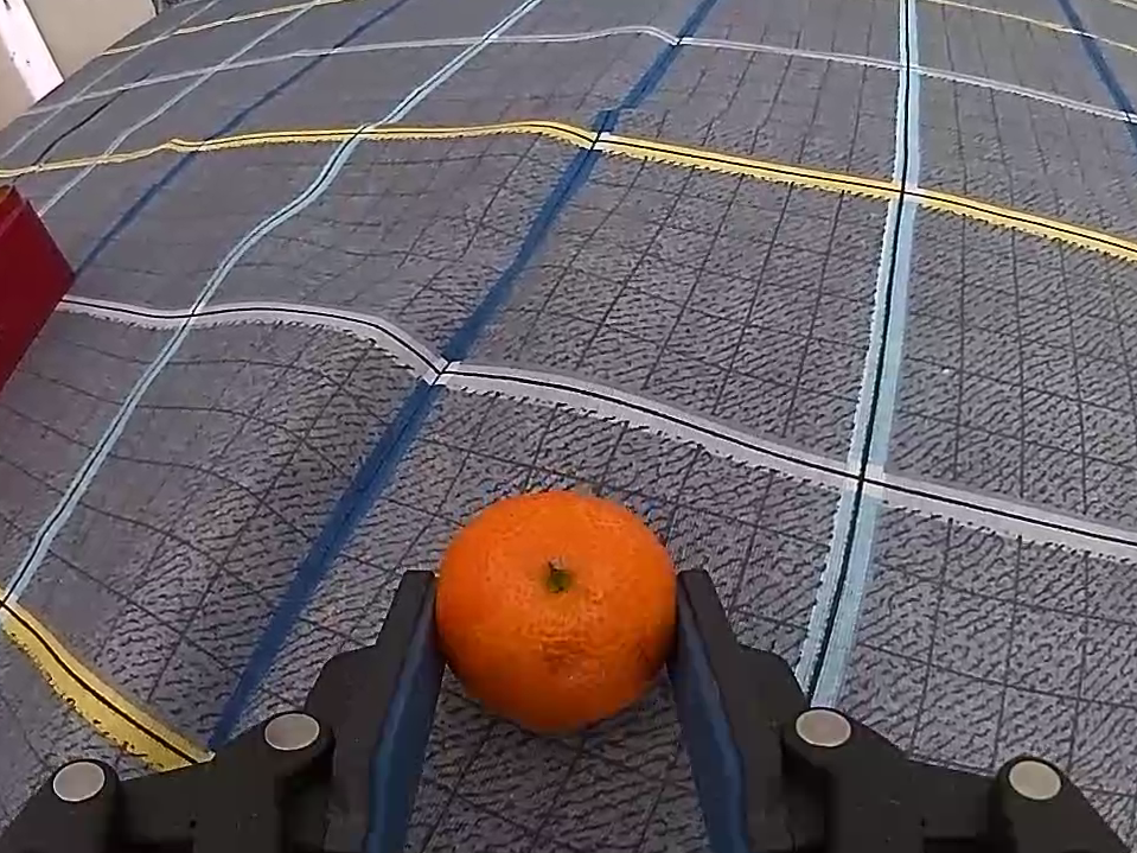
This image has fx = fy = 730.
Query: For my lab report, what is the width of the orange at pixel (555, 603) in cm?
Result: 3.6 cm, roughly.
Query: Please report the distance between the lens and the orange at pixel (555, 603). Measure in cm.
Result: The orange at pixel (555, 603) sits about 10.2 cm away.
